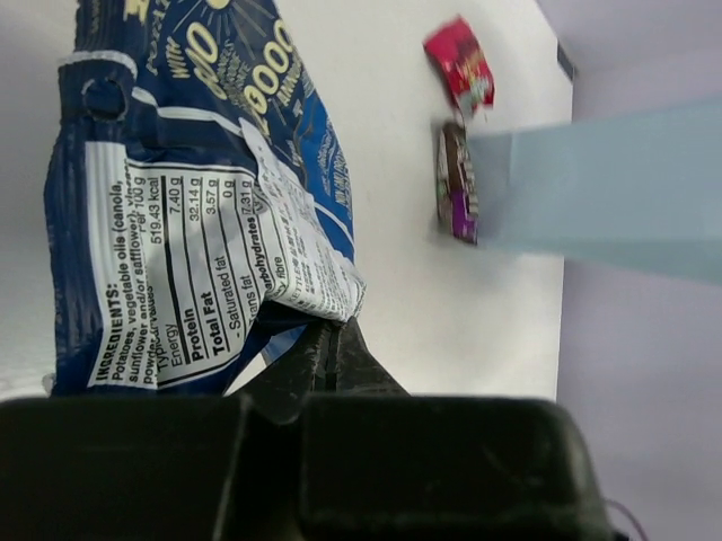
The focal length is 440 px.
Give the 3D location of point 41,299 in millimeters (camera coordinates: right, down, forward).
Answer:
(-133, 10, 187)

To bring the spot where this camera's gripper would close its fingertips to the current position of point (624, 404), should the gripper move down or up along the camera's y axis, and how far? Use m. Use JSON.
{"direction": "down", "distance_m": 0.221}

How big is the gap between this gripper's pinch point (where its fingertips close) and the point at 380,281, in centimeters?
23.1

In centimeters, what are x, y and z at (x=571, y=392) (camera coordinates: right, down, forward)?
(42.8, 23.1, 86.0)

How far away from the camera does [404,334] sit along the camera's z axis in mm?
410

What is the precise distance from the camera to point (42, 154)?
0.185 m

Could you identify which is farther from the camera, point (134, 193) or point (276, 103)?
point (276, 103)

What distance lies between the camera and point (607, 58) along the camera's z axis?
31.49 inches

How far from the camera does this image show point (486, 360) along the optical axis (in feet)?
1.848

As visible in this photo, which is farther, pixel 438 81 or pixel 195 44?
pixel 438 81

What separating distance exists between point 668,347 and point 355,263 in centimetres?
70.5

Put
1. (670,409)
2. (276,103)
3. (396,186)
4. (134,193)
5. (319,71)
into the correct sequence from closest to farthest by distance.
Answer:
(134,193) → (276,103) → (319,71) → (396,186) → (670,409)

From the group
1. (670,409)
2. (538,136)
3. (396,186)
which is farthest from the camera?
(670,409)

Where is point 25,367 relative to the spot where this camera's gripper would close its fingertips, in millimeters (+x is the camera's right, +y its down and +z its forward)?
(-132, 23, 35)

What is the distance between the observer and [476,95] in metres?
0.438

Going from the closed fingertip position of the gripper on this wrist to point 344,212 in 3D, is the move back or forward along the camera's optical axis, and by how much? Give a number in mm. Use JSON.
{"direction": "forward", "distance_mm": 31}

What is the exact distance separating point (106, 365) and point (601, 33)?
89.1cm

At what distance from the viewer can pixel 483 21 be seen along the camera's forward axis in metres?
0.509

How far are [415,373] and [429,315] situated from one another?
0.195 feet

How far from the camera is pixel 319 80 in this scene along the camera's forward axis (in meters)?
0.309

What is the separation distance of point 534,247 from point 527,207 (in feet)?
0.135

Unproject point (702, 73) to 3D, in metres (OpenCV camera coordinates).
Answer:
(0.601, -0.346, 0.754)

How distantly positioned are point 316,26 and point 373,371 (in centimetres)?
28.6

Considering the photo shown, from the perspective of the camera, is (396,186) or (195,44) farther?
(396,186)

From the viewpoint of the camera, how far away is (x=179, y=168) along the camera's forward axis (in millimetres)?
105

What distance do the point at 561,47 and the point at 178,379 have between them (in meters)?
0.868

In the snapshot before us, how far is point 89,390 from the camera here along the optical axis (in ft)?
0.276
